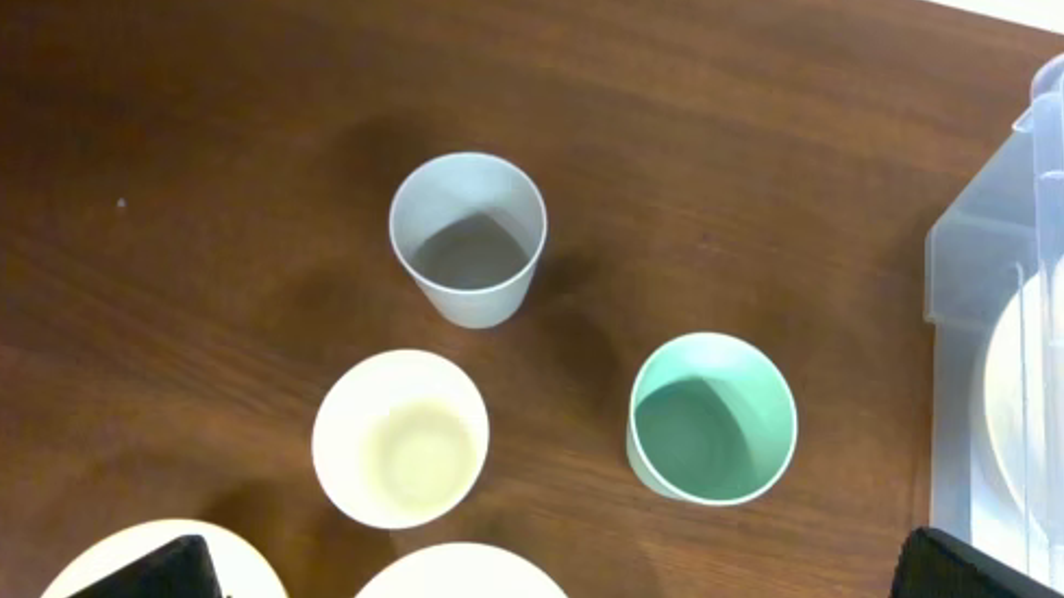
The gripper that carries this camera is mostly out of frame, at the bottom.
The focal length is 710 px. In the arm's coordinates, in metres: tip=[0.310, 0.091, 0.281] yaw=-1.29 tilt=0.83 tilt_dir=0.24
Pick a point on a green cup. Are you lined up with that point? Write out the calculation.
Green cup: at (710, 429)
Spot straight below the gripper: (539, 589)
Gap right in the image ≈ 0.093 m
Gap up in the image ≈ 0.085 m
Image right, in the arm's axes = (cos(yaw), sin(yaw)) = (cos(-1.29), sin(-1.29)) = (0.277, -0.961)
Image up, in the arm's axes = (-sin(yaw), cos(yaw)) = (0.961, 0.277)
Move = gap right * image right + gap up * image up = 0.093 * (0.277, -0.961) + 0.085 * (0.961, 0.277) = (0.107, -0.066) m
Target = tip + move = (0.310, 0.091) + (0.107, -0.066) = (0.417, 0.025) m
Distance to move = sqrt(0.107^2 + (-0.066)^2) = 0.126 m
Lined up (within 0.02 m)? 0.126 >= 0.02, so no
